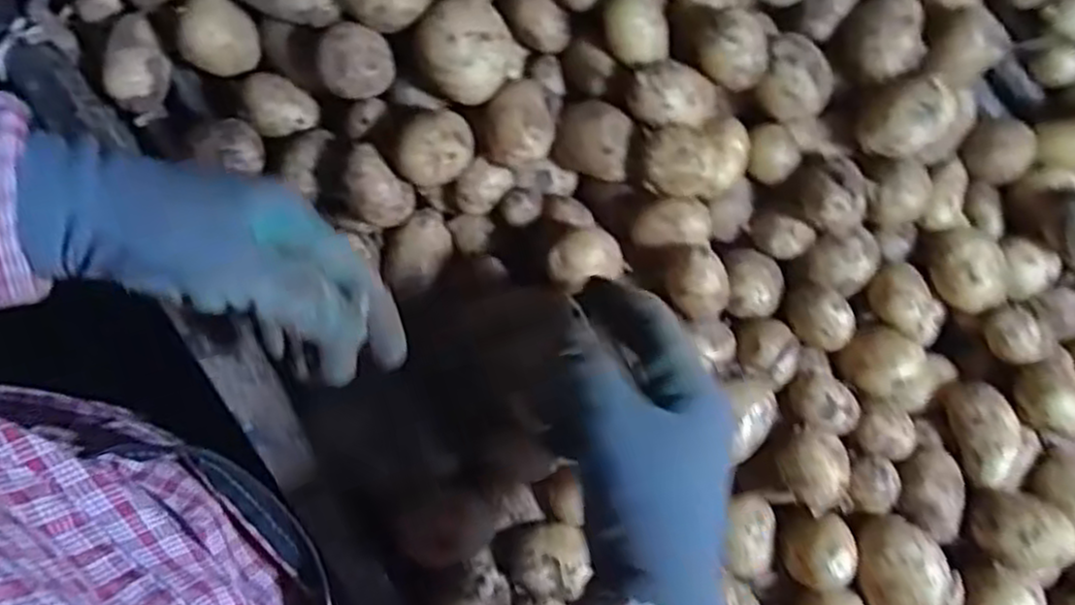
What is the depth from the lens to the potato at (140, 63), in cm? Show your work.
Edges: (136, 12), (136, 113)
Physical size parallel to the image plane ≈ 6.7 cm
Size in pixels = 113 − 12 = 101 px
Focal length ≈ 760 px
Distance = focal length × physical size ÷ size in pixels = 760 × 6.7 ÷ 101 = 50.4 cm
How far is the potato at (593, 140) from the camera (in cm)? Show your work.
Edges: (594, 99), (594, 177)
Physical size parallel to the image plane ≈ 4.8 cm
Size in pixels = 177 − 99 = 78 px
Distance = focal length × physical size ÷ size in pixels = 760 × 4.8 ÷ 78 = 46.8 cm
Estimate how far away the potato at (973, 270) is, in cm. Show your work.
Edges: (968, 227), (968, 314)
Physical size parallel to the image plane ≈ 5.3 cm
Size in pixels = 314 − 227 = 87 px
Distance = focal length × physical size ÷ size in pixels = 760 × 5.3 ÷ 87 = 46.3 cm
